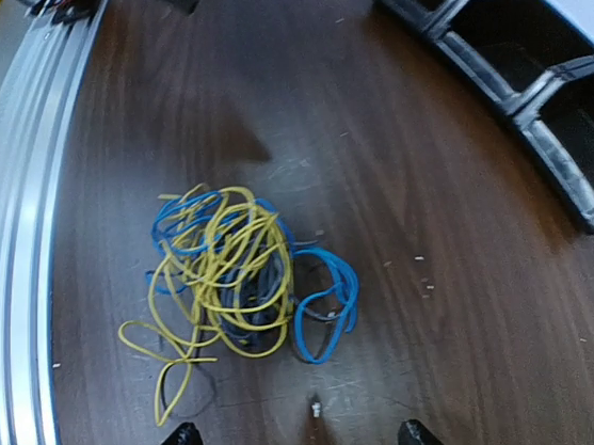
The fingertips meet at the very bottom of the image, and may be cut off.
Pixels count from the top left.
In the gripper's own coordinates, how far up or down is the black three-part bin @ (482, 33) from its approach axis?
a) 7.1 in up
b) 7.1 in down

a

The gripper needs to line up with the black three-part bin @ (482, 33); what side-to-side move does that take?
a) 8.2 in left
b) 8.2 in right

b

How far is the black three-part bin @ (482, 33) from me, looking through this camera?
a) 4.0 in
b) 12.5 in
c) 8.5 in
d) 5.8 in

b

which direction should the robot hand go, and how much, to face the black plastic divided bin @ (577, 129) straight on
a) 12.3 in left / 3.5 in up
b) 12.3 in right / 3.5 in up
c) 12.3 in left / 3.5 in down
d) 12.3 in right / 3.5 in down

b

